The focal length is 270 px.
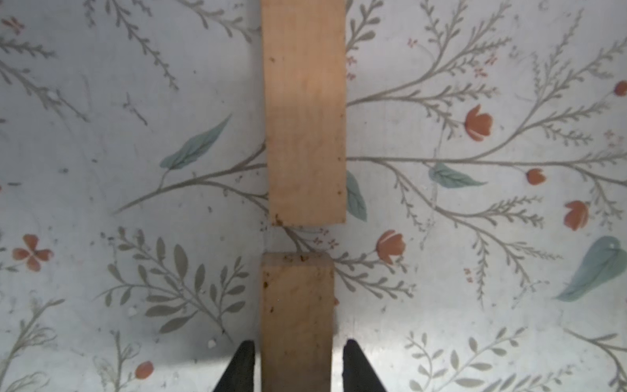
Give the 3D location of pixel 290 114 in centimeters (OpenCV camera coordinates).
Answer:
(-0.7, -2.2, 7.9)

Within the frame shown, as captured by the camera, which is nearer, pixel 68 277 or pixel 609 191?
pixel 68 277

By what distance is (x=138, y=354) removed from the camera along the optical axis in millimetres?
93

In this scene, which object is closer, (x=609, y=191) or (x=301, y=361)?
(x=301, y=361)

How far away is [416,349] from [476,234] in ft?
0.161

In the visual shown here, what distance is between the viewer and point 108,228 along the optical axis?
87 mm

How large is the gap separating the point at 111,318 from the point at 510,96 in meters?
0.163

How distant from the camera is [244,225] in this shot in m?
0.094

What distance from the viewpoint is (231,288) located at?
9.6 cm

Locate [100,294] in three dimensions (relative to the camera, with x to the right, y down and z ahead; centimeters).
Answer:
(-7.6, 3.3, 8.9)

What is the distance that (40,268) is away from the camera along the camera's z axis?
85 millimetres

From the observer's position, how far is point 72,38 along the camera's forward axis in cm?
8.0

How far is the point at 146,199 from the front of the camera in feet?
0.289

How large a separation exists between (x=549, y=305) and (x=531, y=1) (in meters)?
0.109

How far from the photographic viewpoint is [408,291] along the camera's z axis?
0.346ft

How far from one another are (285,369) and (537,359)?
0.359ft

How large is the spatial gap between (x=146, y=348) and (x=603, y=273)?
184mm

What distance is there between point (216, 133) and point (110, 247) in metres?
0.053

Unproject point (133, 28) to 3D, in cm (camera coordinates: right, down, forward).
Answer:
(-5.7, -4.9, 8.2)

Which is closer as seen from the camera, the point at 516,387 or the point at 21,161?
the point at 21,161

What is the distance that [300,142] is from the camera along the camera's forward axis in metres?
0.080
